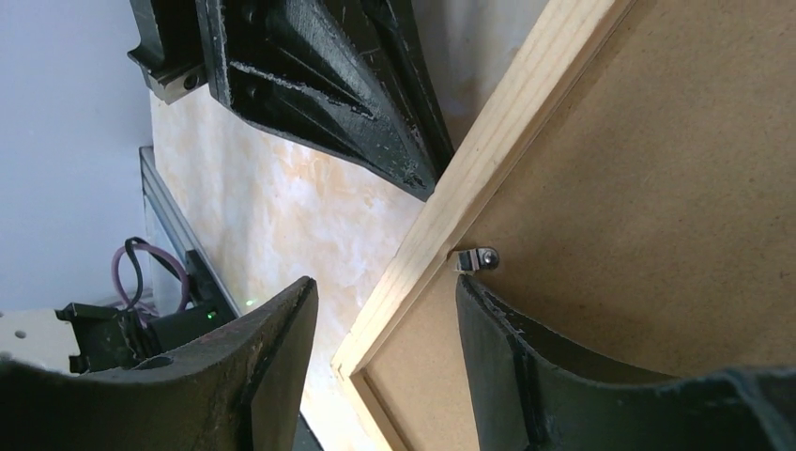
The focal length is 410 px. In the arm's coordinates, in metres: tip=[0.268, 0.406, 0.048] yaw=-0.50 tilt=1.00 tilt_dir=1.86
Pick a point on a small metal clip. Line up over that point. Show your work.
Small metal clip: pixel (476, 258)
Where the gripper would land: (415, 275)
Gap right in the image: about 0.024 m
Gap up in the image: about 0.011 m
Image right, in the arm's axes = (cos(yaw), sin(yaw)) = (cos(-0.50), sin(-0.50)) = (0.878, -0.479)
Image up, in the arm's axes = (-sin(yaw), cos(yaw)) = (0.479, 0.878)
Move = gap right * image right + gap up * image up = 0.024 * (0.878, -0.479) + 0.011 * (0.479, 0.878) = (0.026, -0.002) m
Target = tip + move = (0.268, 0.406) + (0.026, -0.002) = (0.294, 0.404) m
Distance to move = sqrt(0.026^2 + (-0.002)^2) = 0.026 m
Lined up before moving (within 0.02 m)? 0.026 >= 0.02, so no
